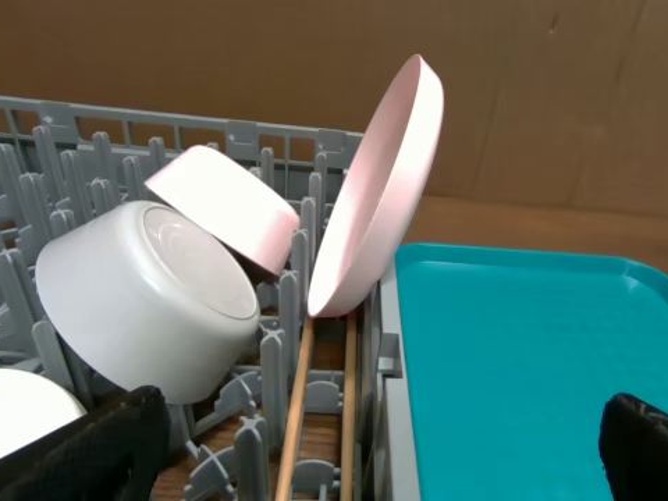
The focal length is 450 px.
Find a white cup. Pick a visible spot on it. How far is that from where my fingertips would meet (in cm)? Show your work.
Where the fingertips would meet: at (382, 411), depth: about 9.5 cm
White cup: at (145, 287), depth: about 20.1 cm
Forward = object depth - fingertip depth = 20.1 - 9.5 = 10.6 cm
Right of the fingertips: about -10.7 cm
Down from the fingertips: about -1.8 cm
Straight-line distance = sqrt(forward^2 + right^2 + down^2) = sqrt(10.6^2 + (-10.7)^2 + (-1.8)^2) = 15.2 cm
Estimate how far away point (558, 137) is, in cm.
58.4
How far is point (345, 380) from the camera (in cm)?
28.0
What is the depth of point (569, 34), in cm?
51.9
